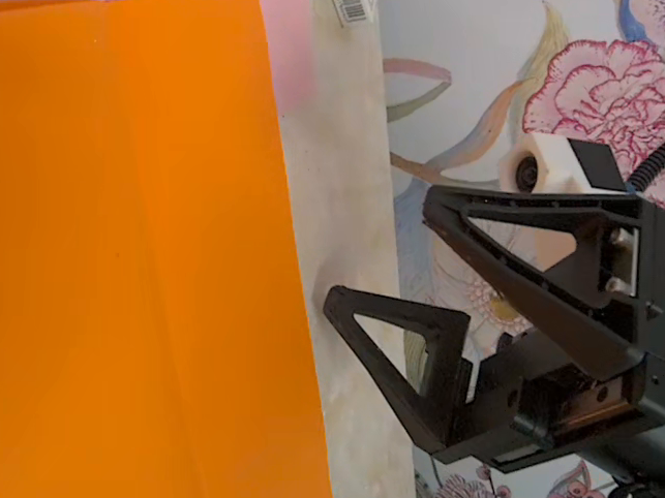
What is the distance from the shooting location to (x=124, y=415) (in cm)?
18.3

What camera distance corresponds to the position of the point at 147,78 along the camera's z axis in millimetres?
191

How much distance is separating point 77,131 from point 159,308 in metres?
0.058

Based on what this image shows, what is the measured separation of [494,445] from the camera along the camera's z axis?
323 mm

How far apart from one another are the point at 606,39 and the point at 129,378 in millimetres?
490

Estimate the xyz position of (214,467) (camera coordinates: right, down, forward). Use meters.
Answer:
(-0.041, 0.066, 0.233)

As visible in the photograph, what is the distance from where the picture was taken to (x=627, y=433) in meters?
0.282

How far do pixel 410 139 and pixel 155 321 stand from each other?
1.446ft

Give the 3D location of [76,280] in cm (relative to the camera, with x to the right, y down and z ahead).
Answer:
(-6.3, 0.7, 16.2)

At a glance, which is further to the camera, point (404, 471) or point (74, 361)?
point (404, 471)

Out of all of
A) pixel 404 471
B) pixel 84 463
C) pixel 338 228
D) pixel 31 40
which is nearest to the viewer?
pixel 31 40

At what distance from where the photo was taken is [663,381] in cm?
26.9

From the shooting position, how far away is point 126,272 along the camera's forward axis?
0.599 feet

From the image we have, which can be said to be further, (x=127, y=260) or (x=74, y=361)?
(x=127, y=260)

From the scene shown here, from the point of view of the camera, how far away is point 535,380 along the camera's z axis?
316 mm

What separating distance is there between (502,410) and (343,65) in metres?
0.201

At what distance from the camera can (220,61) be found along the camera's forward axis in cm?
23.8

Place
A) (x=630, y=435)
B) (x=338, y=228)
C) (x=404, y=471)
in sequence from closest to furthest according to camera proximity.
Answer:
1. (x=630, y=435)
2. (x=338, y=228)
3. (x=404, y=471)

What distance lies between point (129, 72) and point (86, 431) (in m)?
0.089

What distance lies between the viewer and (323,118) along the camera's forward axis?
1.245 ft

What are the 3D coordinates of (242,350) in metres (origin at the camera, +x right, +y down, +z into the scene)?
(-0.035, 0.033, 0.252)

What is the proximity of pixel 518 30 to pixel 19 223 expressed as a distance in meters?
0.507

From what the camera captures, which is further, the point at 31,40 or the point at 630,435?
the point at 630,435
